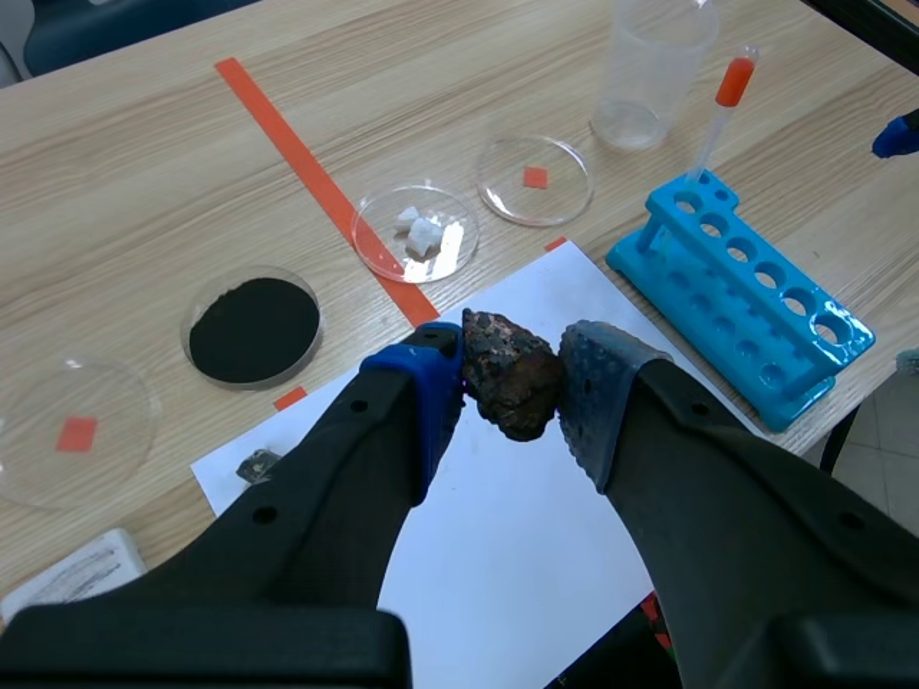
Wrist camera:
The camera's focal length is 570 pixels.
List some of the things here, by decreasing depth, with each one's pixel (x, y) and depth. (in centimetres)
1. petri dish: [530, 181]; 44.6 cm
2. petri dish: [376, 238]; 41.1 cm
3. white stone chunk: [404, 223]; 40.6 cm
4. clear plastic cup: [659, 48]; 38.8 cm
5. blue test tube rack: [771, 332]; 37.2 cm
6. petri dish: [254, 326]; 36.8 cm
7. petri dish: [82, 429]; 33.4 cm
8. white paper sheet: [511, 564]; 31.1 cm
9. test tube: [735, 79]; 29.2 cm

